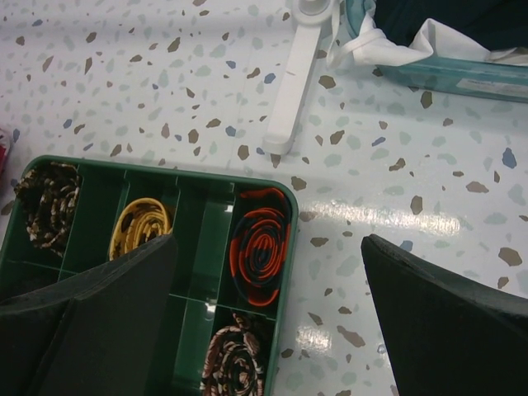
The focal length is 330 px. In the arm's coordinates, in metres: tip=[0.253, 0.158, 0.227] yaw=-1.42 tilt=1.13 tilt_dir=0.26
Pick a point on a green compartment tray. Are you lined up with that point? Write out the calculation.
Green compartment tray: pixel (285, 248)
Spot straight below the gripper: (315, 264)
Error right in the image: about -0.021 m
Error up in the image: about 0.012 m
Image right, in the arm's axes = (cos(yaw), sin(yaw)) = (cos(-1.42), sin(-1.42)) = (0.150, -0.989)
Image up, in the arm's axes = (-sin(yaw), cos(yaw)) = (0.989, 0.150)
Move = error right * image right + error up * image up = -0.021 * (0.150, -0.989) + 0.012 * (0.989, 0.150) = (0.009, 0.023) m
Target = tip + move = (0.253, 0.158) + (0.009, 0.023) = (0.262, 0.181) m
Length of the move = sqrt(0.009^2 + 0.023^2) = 0.025 m
Lined up (within 0.02 m)? 0.025 >= 0.02, so no
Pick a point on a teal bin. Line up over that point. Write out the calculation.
Teal bin: pixel (462, 77)
Spot straight below the gripper: (315, 264)
Error right in the image: about 0.142 m
Error up in the image: about 0.155 m
Image right, in the arm's axes = (cos(yaw), sin(yaw)) = (cos(-1.42), sin(-1.42)) = (0.150, -0.989)
Image up, in the arm's axes = (-sin(yaw), cos(yaw)) = (0.989, 0.150)
Move = error right * image right + error up * image up = 0.142 * (0.150, -0.989) + 0.155 * (0.989, 0.150) = (0.175, -0.117) m
Target = tip + move = (0.253, 0.158) + (0.175, -0.117) = (0.428, 0.041) m
Length of the move = sqrt(0.175^2 + (-0.117)^2) = 0.211 m
Lined up before moving (within 0.02 m)? 0.211 >= 0.02, so no
